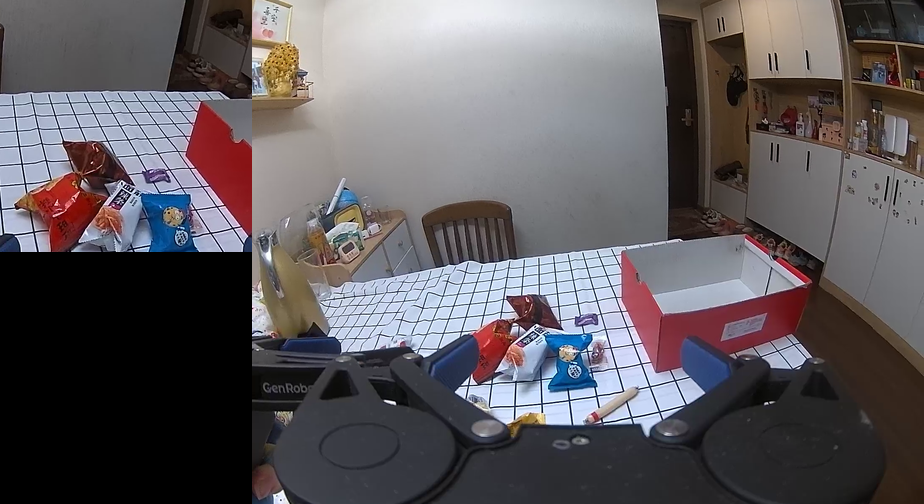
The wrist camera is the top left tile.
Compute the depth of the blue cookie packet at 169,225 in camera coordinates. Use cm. 39.9cm
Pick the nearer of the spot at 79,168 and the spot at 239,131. the spot at 79,168
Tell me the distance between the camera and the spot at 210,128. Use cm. 53.2cm
